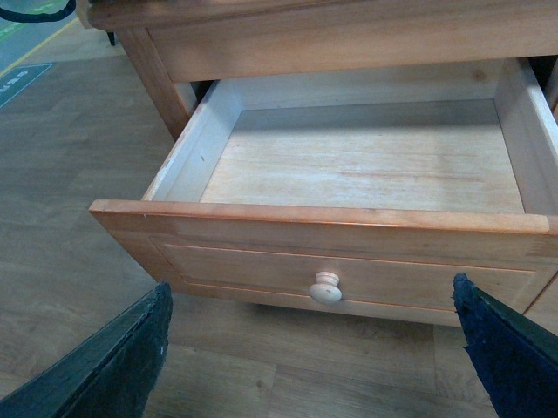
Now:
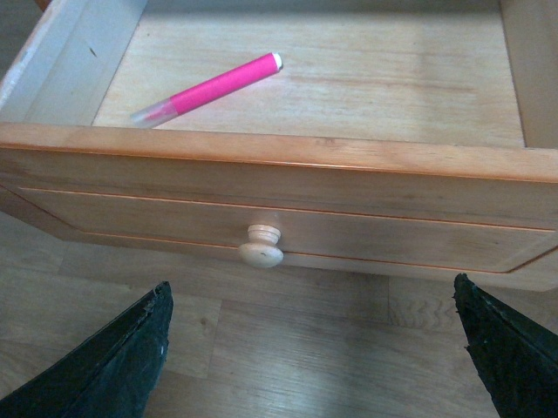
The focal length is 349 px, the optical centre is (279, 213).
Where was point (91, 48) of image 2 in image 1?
[202, 156]
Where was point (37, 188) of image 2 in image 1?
[177, 244]
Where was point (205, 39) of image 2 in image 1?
[277, 147]
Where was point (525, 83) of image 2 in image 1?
[521, 174]
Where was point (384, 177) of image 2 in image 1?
[406, 231]
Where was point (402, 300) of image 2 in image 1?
[449, 371]
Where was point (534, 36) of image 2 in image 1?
[522, 142]
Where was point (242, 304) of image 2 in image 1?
[295, 369]
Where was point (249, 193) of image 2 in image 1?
[321, 245]
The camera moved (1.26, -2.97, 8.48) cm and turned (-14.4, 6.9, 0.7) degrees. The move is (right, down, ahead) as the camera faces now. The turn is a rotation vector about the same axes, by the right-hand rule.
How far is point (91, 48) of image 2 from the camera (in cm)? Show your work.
Match in image 1: (202, 156)
Lens distortion: small
Corrected for the turn = (202, 156) rotated by (14.4, -6.9, -0.7) degrees = (147, 57)
Shift in x = 147 - 91 = 56 px
Pixels from centre = 147 - 279 = -132 px
Depth = (focal length * move right - pixels from centre * move ahead) / shift = (349 * 1.26 - (-132) * 8.48) / 56 = (439.74 - (-1119.36)) / 56 = 1559.1 / 56 = 27.8 cm
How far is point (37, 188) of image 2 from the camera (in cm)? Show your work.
Match in image 1: (177, 244)
Lens distortion: small
Corrected for the turn = (177, 244) rotated by (14.4, -6.9, -0.7) degrees = (128, 157)
Shift in x = 128 - 37 = 91 px
Pixels from centre = 128 - 279 = -151 px
Depth = (focal length * move right - pixels from centre * move ahead) / shift = (349 * 1.26 - (-151) * 8.48) / 91 = (439.74 - (-1280.48)) / 91 = 1720.22 / 91 = 18.9 cm
